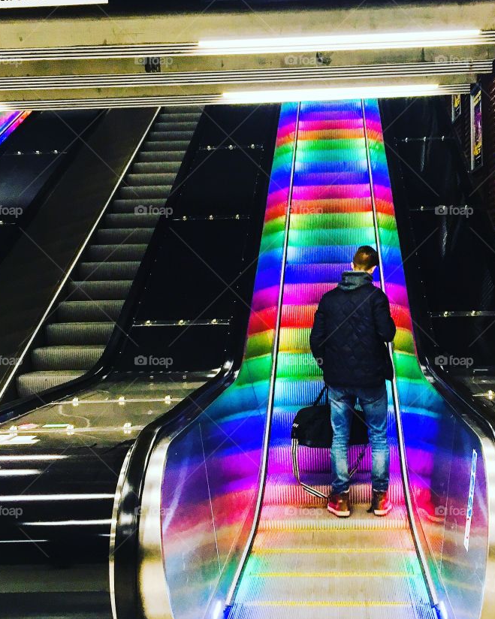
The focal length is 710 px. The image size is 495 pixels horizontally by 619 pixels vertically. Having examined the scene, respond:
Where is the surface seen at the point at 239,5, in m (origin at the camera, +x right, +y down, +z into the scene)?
(-0.04, -1.64, 3.81)

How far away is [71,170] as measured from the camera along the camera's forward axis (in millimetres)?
8661

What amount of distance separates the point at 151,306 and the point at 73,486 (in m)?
3.58

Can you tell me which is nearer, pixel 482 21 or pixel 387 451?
pixel 482 21

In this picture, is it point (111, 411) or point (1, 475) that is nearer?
point (1, 475)

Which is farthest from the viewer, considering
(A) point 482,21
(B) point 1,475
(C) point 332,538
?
(C) point 332,538

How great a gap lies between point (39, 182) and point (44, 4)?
4806mm

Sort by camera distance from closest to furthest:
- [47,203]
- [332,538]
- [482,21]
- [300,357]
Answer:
[482,21], [332,538], [300,357], [47,203]

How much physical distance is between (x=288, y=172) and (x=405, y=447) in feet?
15.5

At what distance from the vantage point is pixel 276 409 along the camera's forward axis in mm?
6186

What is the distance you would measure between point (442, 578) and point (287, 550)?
1212mm

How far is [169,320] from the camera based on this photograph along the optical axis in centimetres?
614

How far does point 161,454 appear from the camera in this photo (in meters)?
2.87

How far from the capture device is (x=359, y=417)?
5.27m

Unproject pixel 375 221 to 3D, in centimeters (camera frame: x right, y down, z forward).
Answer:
(140, -96, 772)

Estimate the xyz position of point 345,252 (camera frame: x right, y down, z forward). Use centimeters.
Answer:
(108, -63, 773)

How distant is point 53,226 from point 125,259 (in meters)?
0.90

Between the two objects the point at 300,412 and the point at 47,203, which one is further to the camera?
the point at 47,203

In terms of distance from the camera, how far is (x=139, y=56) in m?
4.29

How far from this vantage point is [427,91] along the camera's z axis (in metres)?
5.11

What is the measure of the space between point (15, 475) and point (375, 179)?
6799 millimetres

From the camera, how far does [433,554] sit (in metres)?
3.83

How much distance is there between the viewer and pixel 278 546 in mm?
4550
